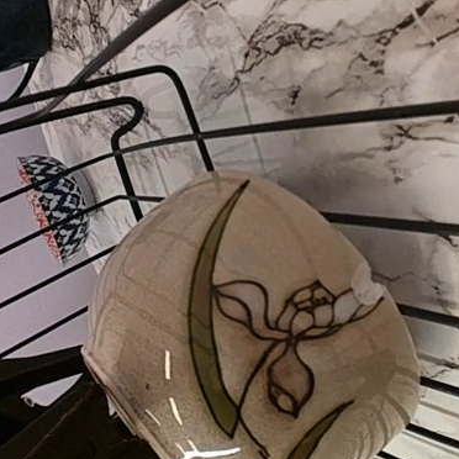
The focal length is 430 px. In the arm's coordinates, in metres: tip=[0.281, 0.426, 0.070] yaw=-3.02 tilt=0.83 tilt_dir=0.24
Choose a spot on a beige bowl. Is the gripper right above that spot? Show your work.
Beige bowl: at (248, 347)
Spot straight below the gripper: (288, 408)
Error right in the picture ~ -0.011 m
Error up in the picture ~ 0.017 m
Picture right, in the arm's axes = (cos(yaw), sin(yaw)) = (cos(-3.02), sin(-3.02)) = (-0.993, -0.121)
Picture up, in the arm's axes = (-sin(yaw), cos(yaw)) = (0.121, -0.993)
Move = error right * picture right + error up * picture up = -0.011 * (-0.993, -0.121) + 0.017 * (0.121, -0.993) = (0.013, -0.016) m
New position = tip + move = (0.281, 0.426) + (0.013, -0.016) = (0.294, 0.410) m
Distance to move = sqrt(0.013**2 + (-0.016)**2) = 0.021 m
Lined up (within 0.02 m)? 0.021 >= 0.02, so no
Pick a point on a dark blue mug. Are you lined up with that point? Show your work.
Dark blue mug: at (1, 22)
Spot straight below the gripper: (288, 408)
Error right in the picture ~ -0.345 m
Error up in the picture ~ 0.073 m
Picture right, in the arm's axes = (cos(yaw), sin(yaw)) = (cos(-3.02), sin(-3.02)) = (-0.993, -0.121)
Picture up, in the arm's axes = (-sin(yaw), cos(yaw)) = (0.121, -0.993)
Move = error right * picture right + error up * picture up = -0.345 * (-0.993, -0.121) + 0.073 * (0.121, -0.993) = (0.351, -0.031) m
New position = tip + move = (0.281, 0.426) + (0.351, -0.031) = (0.632, 0.395) m
Distance to move = sqrt(0.351**2 + (-0.031)**2) = 0.352 m
Lined up (within 0.02 m)? 0.352 >= 0.02, so no
